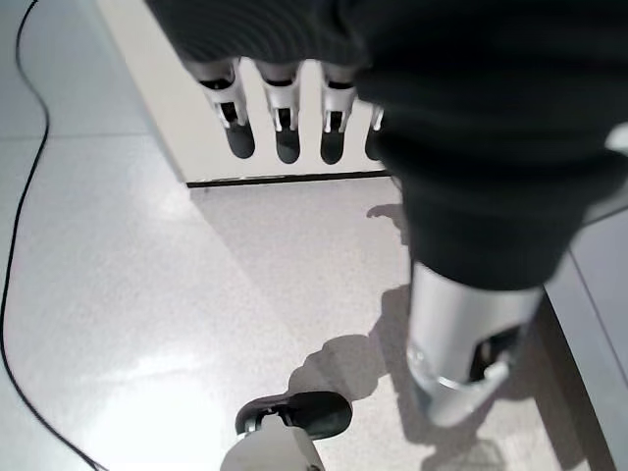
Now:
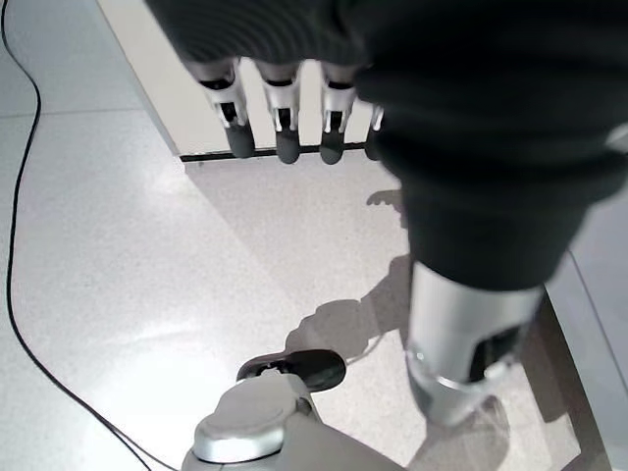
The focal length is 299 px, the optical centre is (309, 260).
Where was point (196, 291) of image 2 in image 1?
[196, 325]
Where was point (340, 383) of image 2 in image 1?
[345, 429]
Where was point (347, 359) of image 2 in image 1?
[353, 402]
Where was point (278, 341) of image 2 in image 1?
[279, 382]
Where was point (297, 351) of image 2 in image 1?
[300, 393]
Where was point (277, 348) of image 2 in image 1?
[278, 390]
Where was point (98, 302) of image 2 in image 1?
[93, 335]
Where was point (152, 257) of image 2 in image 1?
[152, 287]
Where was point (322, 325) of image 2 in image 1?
[326, 364]
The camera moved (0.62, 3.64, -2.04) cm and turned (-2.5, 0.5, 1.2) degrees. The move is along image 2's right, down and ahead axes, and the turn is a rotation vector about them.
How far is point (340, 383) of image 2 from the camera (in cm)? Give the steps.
Match in image 1: (345, 429)
Lens distortion: small
With the camera's turn undone = (345, 429) rotated by (2.5, -0.5, -1.2) degrees = (345, 411)
Disparity in y = 411 − 383 = 28 px
Pixels from centre = 411 − 260 = 151 px
Depth = (focal length × move down − pixels from centre × move ahead) / disparity = (299 × 3.64 − 151 × (-2.04)) / 28 = (1088.36 − (-308.04)) / 28 = 1396.4 / 28 = 49.9 cm
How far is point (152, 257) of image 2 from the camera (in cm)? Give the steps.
Match in image 1: (152, 287)
Lens distortion: small
With the camera's turn undone = (152, 287) rotated by (2.5, -0.5, -1.2) degrees = (150, 277)
Disparity in y = 277 − 257 = 20 px
Pixels from centre = 277 − 260 = 17 px
Depth = (focal length × move down − pixels from centre × move ahead) / disparity = (299 × 3.64 − 17 × (-2.04)) / 20 = (1088.36 − (-34.68)) / 20 = 1123.04 / 20 = 56.2 cm
